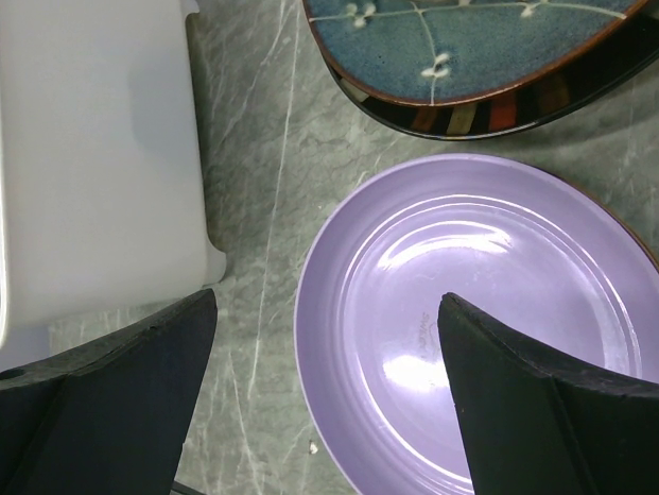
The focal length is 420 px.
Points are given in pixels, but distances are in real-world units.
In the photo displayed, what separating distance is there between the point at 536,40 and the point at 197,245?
11.37 inches

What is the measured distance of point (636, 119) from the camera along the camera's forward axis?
0.178 m

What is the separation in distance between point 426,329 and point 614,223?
111 millimetres

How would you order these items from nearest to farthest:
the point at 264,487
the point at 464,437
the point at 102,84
1. the point at 464,437
2. the point at 102,84
3. the point at 264,487

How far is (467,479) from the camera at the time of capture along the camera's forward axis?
0.719 feet

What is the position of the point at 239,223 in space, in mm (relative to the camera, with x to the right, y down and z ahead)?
(-80, -21, 372)

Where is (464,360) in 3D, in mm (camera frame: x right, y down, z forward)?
(38, 32, 115)

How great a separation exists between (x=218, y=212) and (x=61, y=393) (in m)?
0.336

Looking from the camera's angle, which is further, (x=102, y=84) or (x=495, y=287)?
(x=102, y=84)

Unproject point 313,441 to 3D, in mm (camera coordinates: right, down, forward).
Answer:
(-12, 147, 316)

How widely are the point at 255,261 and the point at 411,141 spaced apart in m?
0.172

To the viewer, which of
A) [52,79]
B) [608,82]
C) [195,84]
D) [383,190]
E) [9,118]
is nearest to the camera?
[608,82]

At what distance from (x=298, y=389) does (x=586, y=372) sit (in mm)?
274

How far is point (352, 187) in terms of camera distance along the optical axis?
0.936ft

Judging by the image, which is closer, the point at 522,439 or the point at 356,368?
the point at 522,439

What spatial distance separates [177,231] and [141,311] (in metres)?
0.207

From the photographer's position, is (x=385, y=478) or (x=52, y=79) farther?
(x=52, y=79)

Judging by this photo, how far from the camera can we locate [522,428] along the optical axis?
0.078m

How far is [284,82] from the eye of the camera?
0.329m

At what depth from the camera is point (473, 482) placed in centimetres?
10.7

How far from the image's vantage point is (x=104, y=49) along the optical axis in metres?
0.316

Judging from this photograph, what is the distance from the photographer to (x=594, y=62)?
15.9 cm

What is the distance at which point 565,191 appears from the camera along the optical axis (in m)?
0.163
